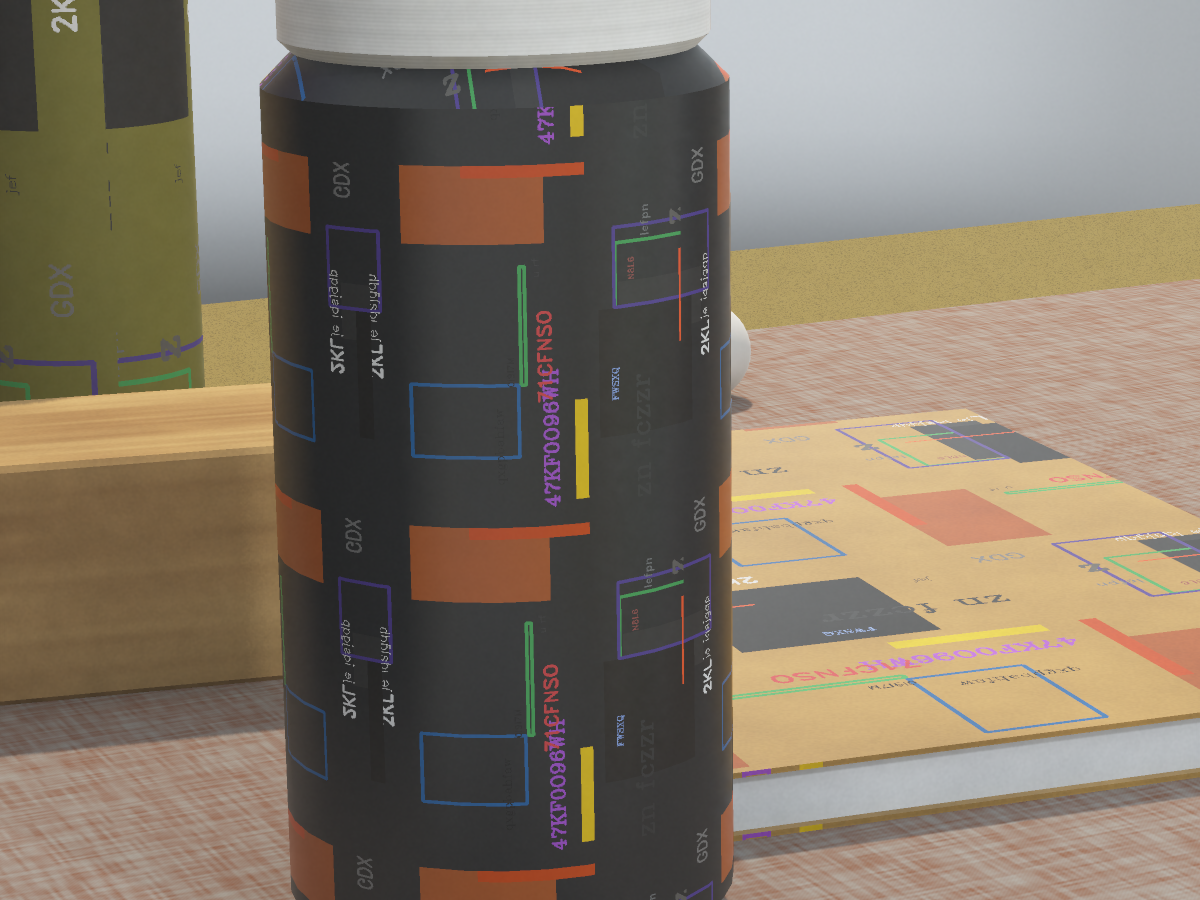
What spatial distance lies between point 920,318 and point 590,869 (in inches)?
20.66

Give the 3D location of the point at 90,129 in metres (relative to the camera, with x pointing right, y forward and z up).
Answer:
(-0.112, 0.689, 0.070)

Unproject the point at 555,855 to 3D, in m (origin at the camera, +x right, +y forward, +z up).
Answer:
(-0.007, 0.463, -0.060)

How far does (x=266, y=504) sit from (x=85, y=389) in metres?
0.11

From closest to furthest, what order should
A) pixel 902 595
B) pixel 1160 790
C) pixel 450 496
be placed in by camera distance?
pixel 450 496, pixel 1160 790, pixel 902 595

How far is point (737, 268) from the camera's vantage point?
5.52 metres

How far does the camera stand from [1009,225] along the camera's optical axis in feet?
19.43

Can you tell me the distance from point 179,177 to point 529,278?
27.9 cm

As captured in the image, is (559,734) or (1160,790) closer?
(559,734)

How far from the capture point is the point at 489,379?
17.54 inches

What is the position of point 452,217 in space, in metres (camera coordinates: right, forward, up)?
(-0.021, 0.441, 0.033)

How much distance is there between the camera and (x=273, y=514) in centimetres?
61.2

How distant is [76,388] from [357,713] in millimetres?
255

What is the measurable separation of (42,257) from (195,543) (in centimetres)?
11.4

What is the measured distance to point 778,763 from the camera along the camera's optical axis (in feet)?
1.74

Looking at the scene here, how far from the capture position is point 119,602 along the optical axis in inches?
23.92

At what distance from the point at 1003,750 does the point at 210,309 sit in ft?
15.54

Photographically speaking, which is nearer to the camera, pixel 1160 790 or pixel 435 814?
pixel 435 814

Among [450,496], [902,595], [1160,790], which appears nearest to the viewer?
[450,496]

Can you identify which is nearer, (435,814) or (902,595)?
(435,814)

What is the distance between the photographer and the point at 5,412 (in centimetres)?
64.2

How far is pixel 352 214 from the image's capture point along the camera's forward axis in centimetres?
44.6

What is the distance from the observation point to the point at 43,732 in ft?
1.94
